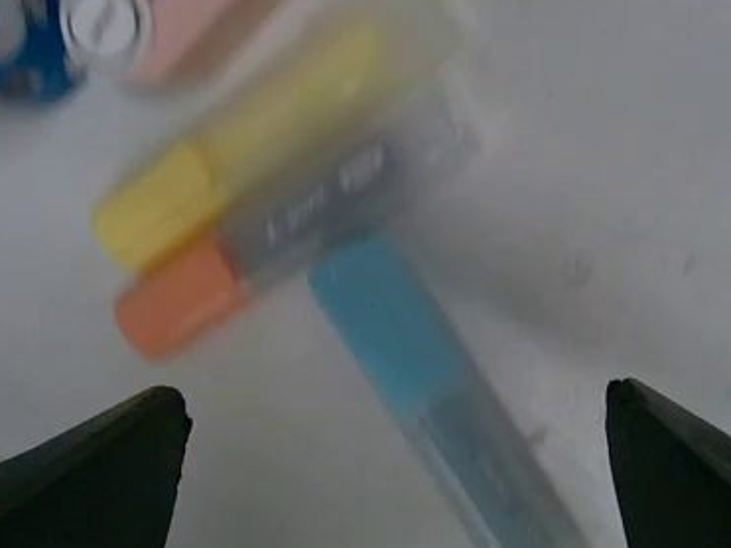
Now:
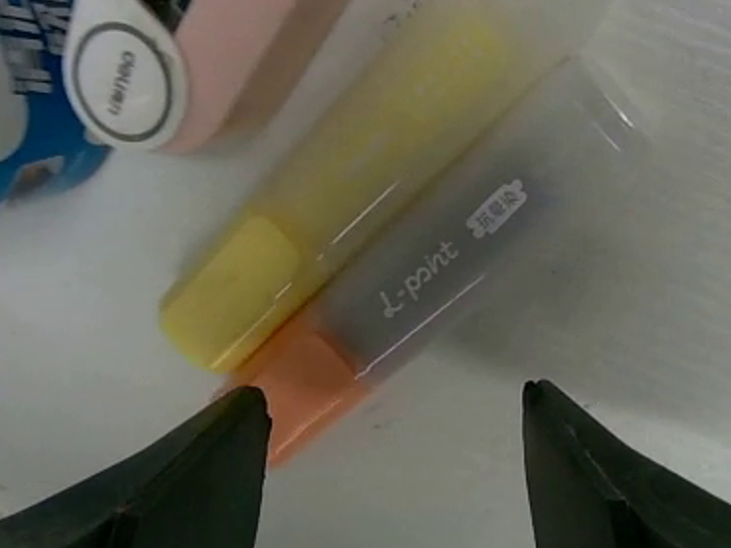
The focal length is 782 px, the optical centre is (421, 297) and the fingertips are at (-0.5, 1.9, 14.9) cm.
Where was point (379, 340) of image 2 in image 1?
[260, 257]
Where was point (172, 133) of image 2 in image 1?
[134, 67]
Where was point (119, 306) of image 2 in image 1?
[60, 209]
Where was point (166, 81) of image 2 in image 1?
[136, 27]
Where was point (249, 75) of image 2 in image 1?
[196, 35]
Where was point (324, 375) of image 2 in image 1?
[212, 280]
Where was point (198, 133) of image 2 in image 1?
[153, 69]
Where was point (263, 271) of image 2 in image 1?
[179, 192]
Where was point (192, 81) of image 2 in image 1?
[155, 30]
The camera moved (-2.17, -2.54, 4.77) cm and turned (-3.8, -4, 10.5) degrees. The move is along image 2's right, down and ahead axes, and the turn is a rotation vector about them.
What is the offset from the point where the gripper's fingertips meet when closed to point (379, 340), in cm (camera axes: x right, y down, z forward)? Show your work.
Same point in image 1: (260, 257)
Lens distortion: small
With the camera's turn undone = (260, 257) rotated by (3.8, 4, -10.5) degrees = (306, 231)
Shift in y = 231 − 340 = -109 px
Pixels from centre = 231 − 297 = -66 px
Depth = (focal length × move down − pixels from centre × move ahead) / shift = (782 × (-2.54) − (-66) × 4.77) / (-109) = (-1986.28 − (-314.82)) / (-109) = -1671.46 / (-109) = 15.3 cm
Right of the camera = (x − centre x) × depth / focal length = (379 − 421) × 15.3 / 782 = -0.8 cm
Down from the camera = (y − centre y) × depth / focal length = (340 − 297) × 15.3 / 782 = 0.8 cm
Offset = (right, down, depth) − fingertips = (-0.8, 0.8, 15.3) − (-0.5, 1.9, 14.9) = (-0.3, -1.1, 0.4) cm
Between the fingers? maybe
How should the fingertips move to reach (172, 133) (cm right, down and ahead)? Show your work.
Same point in image 1: (134, 67)
Lens distortion: small
With the camera's turn undone = (134, 67) rotated by (3.8, 4, -10.5) degrees = (148, 68)
Shift in y = 68 − 133 = -65 px
Pixels from centre = 68 − 297 = -229 px
Depth = (focal length × move down − pixels from centre × move ahead) / shift = (782 × (-2.54) − (-229) × 4.77) / (-65) = (-1986.28 − (-1092.33)) / (-65) = -893.95 / (-65) = 13.8 cm
Right of the camera = (x − centre x) × depth / focal length = (172 − 421) × 13.8 / 782 = -4.4 cm
Down from the camera = (y − centre y) × depth / focal length = (133 − 297) × 13.8 / 782 = -2.9 cm
Offset = (right, down, depth) − fingertips = (-4.4, -2.9, 13.8) − (-0.5, 1.9, 14.9) = (-3.9, -4.8, -1.1) cm
Between the fingers? no
